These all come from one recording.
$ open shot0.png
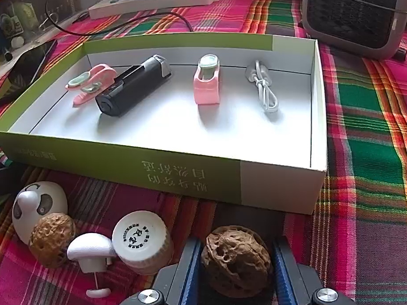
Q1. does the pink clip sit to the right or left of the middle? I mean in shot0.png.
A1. left

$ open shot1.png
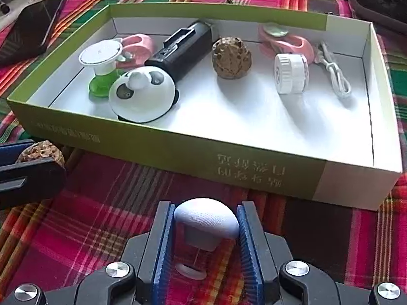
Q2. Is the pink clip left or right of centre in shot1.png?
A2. left

